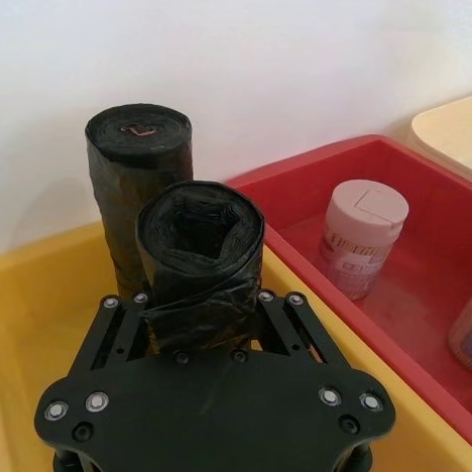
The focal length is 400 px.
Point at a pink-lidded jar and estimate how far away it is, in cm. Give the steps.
Position in the image: (367, 212)
Endpoints: (326, 226), (391, 250)
Size in pixels = √((391 - 326)² + (250 - 226)²) = 69 px
Physical size ≈ 4.5 cm
Depth = focal length · physical size / size in pixels = 400 · 4.5 / 69 = 26.1 cm
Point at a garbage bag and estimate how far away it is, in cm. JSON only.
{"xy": [139, 143], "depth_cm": 16.2}
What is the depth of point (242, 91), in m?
0.29
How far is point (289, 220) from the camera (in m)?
0.36
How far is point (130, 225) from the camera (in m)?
0.18
